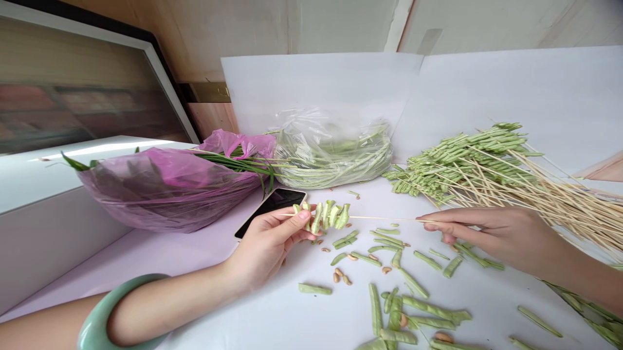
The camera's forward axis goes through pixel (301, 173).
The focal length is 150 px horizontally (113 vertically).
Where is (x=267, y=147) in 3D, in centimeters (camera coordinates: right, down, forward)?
(-7.6, -7.6, 33.8)

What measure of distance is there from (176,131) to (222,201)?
0.498m

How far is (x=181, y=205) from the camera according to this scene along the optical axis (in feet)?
0.645

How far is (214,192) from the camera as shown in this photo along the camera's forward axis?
216 mm

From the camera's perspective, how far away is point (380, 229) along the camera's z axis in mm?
254

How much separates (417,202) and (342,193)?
0.155 meters

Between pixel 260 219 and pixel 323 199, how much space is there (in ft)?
0.600

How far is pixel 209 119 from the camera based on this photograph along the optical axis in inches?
21.92

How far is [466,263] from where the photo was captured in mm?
205

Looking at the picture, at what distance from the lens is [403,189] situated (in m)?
0.348

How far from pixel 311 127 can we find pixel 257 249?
0.311 meters

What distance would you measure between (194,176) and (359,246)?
264 millimetres

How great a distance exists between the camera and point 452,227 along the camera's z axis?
173 millimetres

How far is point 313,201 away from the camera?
0.337 metres

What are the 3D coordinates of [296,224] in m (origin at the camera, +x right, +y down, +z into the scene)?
(-0.006, 0.078, 0.169)

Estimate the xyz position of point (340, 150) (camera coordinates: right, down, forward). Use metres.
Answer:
(0.110, -0.084, 0.432)

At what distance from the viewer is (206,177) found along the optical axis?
0.194m
